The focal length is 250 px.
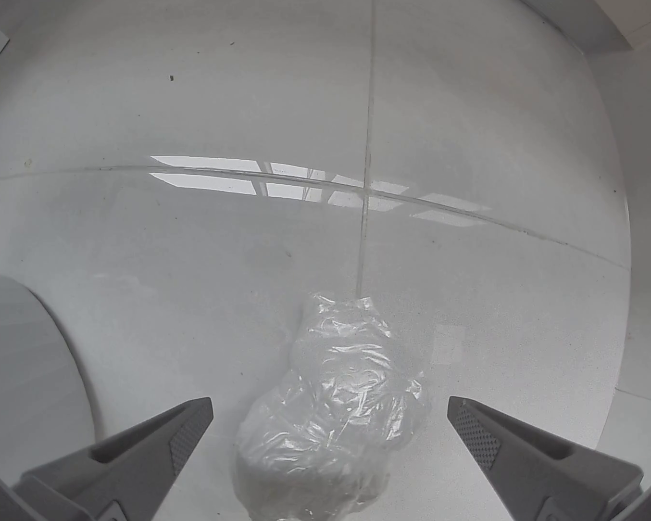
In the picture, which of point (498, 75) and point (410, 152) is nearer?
point (410, 152)

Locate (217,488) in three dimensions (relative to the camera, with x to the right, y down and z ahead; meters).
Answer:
(-0.077, 0.158, 0.124)

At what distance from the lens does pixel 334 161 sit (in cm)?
15.4

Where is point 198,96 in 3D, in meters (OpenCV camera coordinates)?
(-0.085, -0.111, 0.140)

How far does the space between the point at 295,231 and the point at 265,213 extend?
21 millimetres

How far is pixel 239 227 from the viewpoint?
141 mm

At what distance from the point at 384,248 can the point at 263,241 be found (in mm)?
75

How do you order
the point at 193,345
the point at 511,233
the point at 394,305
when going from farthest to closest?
the point at 511,233 → the point at 394,305 → the point at 193,345

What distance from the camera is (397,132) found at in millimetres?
164

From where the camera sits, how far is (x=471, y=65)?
188 mm

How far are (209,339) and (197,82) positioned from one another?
171 mm

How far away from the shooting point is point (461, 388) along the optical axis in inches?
6.40

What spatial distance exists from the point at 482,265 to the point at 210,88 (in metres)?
0.234

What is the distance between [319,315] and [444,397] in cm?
11.7

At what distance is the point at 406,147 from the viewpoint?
6.49 inches

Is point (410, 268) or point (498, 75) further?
point (498, 75)

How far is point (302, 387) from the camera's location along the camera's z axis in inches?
5.37

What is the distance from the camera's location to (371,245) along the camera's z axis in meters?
0.155

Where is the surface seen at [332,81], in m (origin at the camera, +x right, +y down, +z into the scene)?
(0.005, -0.128, 0.158)

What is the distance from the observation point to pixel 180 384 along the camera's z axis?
0.128m

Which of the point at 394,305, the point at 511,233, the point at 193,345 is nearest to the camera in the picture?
the point at 193,345

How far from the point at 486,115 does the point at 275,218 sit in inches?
8.17

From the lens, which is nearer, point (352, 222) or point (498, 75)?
point (352, 222)
